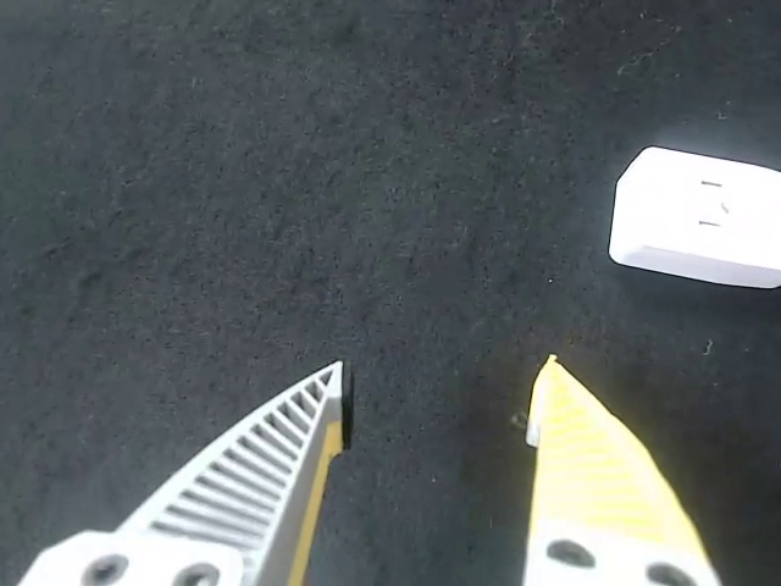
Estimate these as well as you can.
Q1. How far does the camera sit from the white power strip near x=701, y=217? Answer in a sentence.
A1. Seen from the camera, the white power strip near x=701, y=217 lies at a depth of 147 mm.

